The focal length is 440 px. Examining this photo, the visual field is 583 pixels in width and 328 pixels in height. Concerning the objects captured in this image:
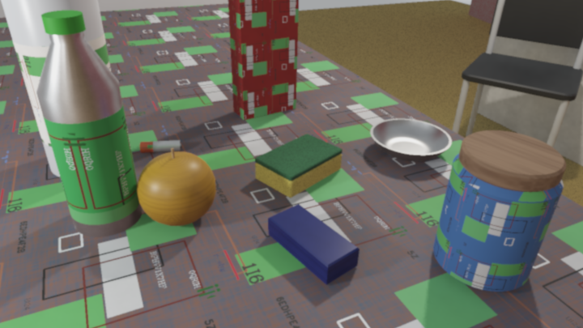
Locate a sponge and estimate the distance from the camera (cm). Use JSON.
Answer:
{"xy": [298, 164], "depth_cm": 49.5}

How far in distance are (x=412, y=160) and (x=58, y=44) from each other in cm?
40.1

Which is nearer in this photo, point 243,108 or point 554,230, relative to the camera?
point 554,230

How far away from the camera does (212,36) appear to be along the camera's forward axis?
3.498ft

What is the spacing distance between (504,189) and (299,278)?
0.182 m

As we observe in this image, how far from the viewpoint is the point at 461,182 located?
1.146 feet

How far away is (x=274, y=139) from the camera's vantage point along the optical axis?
23.98 inches

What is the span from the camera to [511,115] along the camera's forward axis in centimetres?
243.1

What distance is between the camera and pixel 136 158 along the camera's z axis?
1.831ft

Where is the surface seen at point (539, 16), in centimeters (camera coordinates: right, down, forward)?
(111.6, -66.3, 196.1)

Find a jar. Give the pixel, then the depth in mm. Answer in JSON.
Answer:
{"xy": [498, 209], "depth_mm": 331}

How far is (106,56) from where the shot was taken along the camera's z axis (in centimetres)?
48.8

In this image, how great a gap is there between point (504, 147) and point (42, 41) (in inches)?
17.15

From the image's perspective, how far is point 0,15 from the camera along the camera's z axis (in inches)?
46.66

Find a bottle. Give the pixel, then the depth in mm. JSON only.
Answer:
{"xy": [87, 129], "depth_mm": 372}

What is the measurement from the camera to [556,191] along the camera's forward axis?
1.084 feet

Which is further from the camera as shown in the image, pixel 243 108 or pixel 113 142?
pixel 243 108

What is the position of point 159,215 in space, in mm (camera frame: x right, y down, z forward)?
(-123, 48, 413)

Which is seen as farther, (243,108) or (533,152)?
(243,108)

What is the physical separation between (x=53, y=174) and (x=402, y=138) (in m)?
0.446

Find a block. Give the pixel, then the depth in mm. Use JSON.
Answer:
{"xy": [313, 243], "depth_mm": 391}
